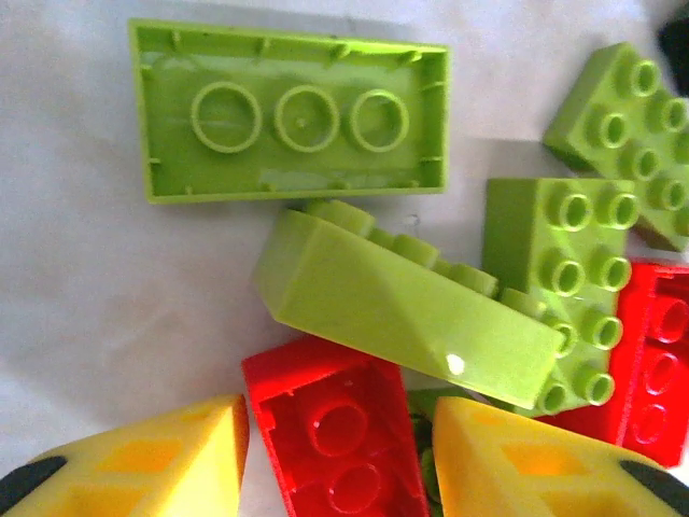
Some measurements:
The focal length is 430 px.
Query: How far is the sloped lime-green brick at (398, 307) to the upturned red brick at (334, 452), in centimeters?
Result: approx 3.6 cm
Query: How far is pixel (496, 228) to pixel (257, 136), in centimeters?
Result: approx 6.9 cm
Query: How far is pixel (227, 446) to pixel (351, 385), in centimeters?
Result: approx 2.8 cm
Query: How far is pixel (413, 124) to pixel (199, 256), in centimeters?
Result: approx 5.7 cm
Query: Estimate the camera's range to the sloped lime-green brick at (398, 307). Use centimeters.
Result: The sloped lime-green brick at (398, 307) sits about 7.9 cm away.
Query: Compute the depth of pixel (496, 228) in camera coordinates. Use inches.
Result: The camera is 4.5 in from pixel (496, 228).
